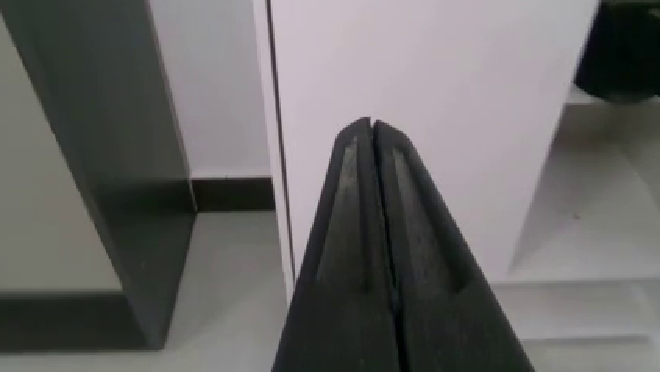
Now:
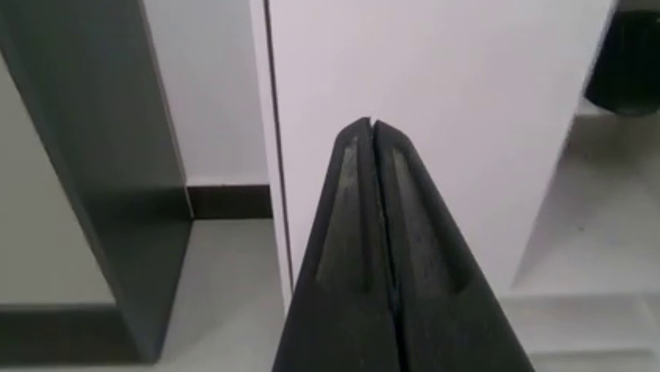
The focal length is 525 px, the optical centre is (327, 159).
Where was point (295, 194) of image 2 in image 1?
[297, 186]
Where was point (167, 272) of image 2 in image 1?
[172, 262]
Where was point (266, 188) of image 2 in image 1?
[268, 180]
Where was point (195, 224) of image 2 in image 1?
[199, 216]
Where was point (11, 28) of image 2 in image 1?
[22, 22]
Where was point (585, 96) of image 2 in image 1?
[576, 84]
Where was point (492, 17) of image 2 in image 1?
[483, 8]
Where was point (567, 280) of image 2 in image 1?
[562, 266]
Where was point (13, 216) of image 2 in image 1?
[23, 205]
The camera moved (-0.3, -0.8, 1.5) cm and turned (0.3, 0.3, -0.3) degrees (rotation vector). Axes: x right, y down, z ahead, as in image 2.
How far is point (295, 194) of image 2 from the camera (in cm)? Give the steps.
Same point in image 1: (297, 186)
Lens distortion: small
Corrected for the turn = (297, 186) rotated by (-0.3, -0.3, 0.3) degrees = (294, 189)
Shift in y = 189 - 194 = -5 px, too small to triangulate
Depth by eye ~ 45.2 cm
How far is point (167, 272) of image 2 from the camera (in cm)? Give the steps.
Same point in image 1: (172, 262)
Lens distortion: small
Corrected for the turn = (172, 262) rotated by (-0.3, -0.3, 0.3) degrees = (168, 264)
Shift in y = 264 - 272 = -8 px, too small to triangulate
Depth by eye ~ 70.0 cm
